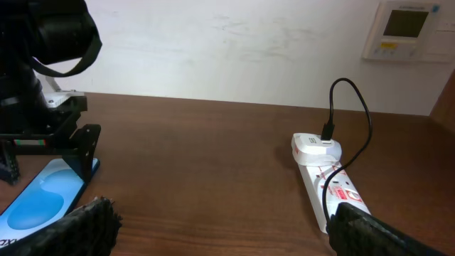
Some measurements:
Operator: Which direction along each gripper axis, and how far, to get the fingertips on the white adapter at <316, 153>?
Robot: Right 13.6 cm; down 11.0 cm; forward 22.8 cm.
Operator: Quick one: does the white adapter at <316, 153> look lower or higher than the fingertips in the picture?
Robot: Higher.
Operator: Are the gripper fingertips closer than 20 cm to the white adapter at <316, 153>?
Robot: Nope.
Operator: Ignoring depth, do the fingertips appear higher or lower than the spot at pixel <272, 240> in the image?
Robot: Higher.
